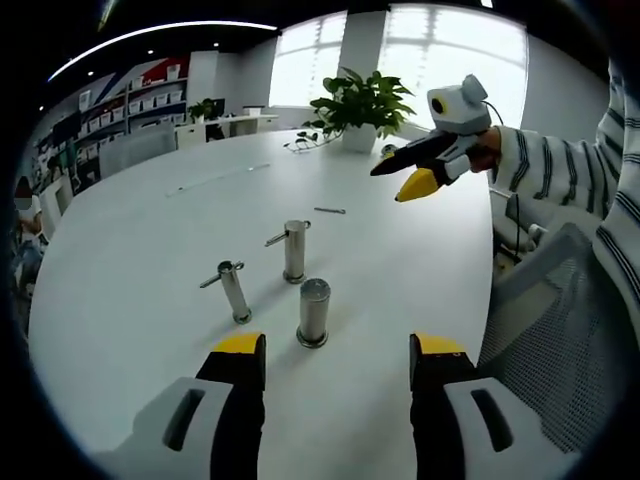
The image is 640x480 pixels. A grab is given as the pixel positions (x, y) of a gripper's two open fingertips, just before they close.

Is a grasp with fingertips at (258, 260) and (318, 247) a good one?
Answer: Yes

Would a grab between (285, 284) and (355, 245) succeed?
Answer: No

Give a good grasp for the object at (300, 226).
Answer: [[263, 252], [324, 246]]

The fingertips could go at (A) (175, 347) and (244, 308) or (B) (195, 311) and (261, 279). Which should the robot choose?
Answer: B

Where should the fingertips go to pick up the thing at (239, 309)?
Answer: [[199, 312], [258, 280]]

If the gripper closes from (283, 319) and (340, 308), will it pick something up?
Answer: Yes

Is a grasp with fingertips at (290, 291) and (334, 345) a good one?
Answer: Yes

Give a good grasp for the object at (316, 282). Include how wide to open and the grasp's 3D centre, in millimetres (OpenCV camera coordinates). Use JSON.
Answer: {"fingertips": [[285, 311], [341, 321]], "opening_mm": 42, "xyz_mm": [-15, 53, 149]}

